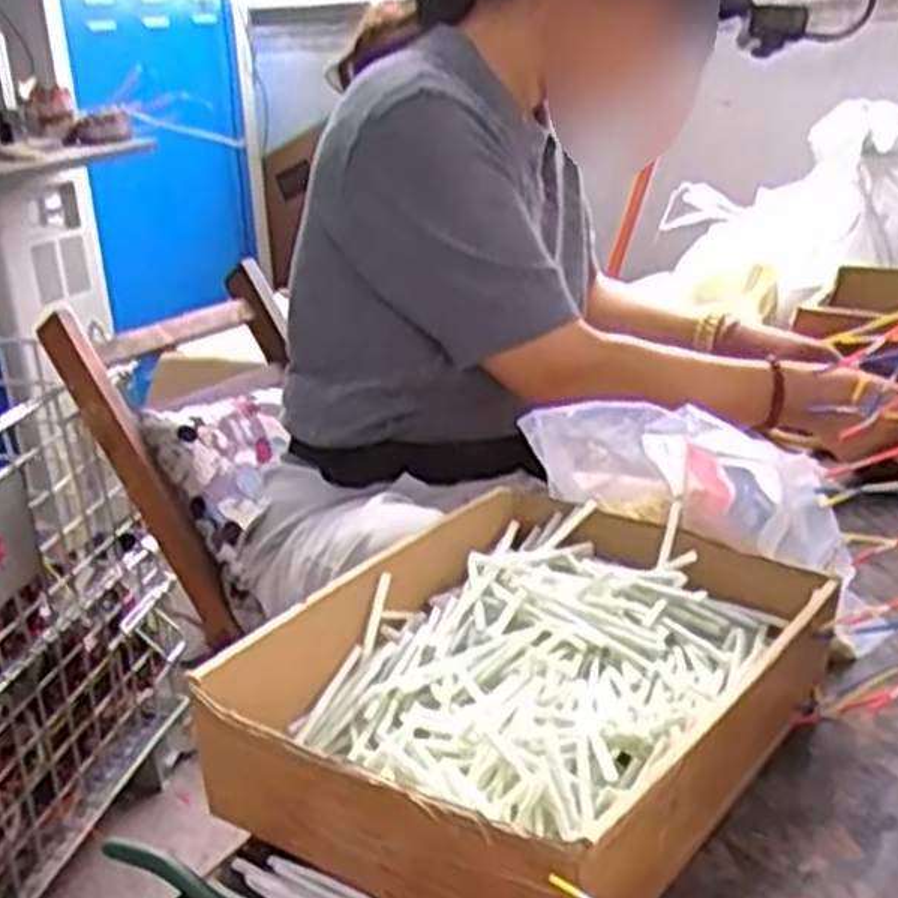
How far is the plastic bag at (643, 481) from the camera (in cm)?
75.3
